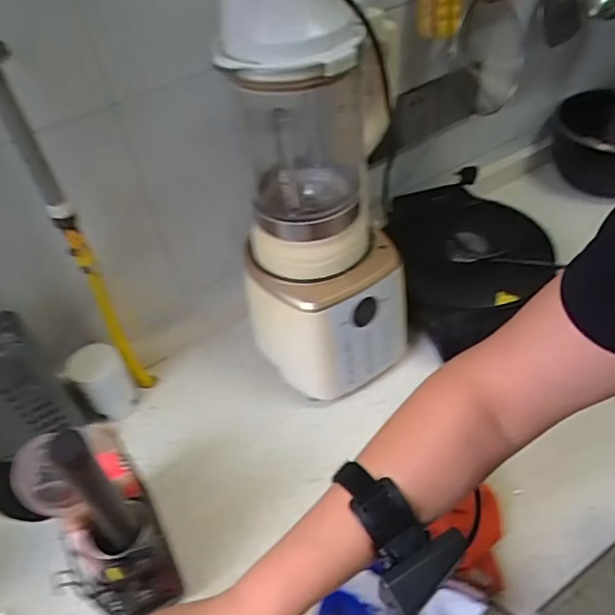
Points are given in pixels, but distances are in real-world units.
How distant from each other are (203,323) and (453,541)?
57.1 centimetres

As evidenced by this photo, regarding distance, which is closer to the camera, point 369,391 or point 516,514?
point 516,514

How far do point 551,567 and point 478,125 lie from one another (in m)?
0.721

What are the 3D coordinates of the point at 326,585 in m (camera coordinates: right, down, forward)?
(0.013, 0.190, 0.347)

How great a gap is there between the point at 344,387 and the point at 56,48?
51.6 cm

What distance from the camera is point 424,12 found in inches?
28.28

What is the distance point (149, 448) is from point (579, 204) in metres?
0.907

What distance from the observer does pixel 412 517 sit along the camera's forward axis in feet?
1.215

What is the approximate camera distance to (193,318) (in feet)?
2.768

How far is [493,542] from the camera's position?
1.941ft

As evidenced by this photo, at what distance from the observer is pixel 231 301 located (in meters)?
0.850

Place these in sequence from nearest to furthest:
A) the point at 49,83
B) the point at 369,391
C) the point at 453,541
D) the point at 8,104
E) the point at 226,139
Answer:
the point at 453,541 → the point at 8,104 → the point at 49,83 → the point at 226,139 → the point at 369,391

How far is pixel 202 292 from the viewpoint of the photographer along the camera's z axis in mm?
829

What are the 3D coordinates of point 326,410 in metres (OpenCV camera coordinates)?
(0.027, 0.148, 0.747)

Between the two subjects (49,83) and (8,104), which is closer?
(8,104)

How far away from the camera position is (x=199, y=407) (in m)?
0.776

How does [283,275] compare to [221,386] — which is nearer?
[283,275]

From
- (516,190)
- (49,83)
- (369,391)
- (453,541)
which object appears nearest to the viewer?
(453,541)

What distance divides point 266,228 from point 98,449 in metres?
0.319

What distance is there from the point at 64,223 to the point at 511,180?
0.838 m

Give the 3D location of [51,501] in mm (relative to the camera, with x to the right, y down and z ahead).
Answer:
(-255, 194, 512)

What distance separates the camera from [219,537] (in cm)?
62.9

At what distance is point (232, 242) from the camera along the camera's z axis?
0.803 m
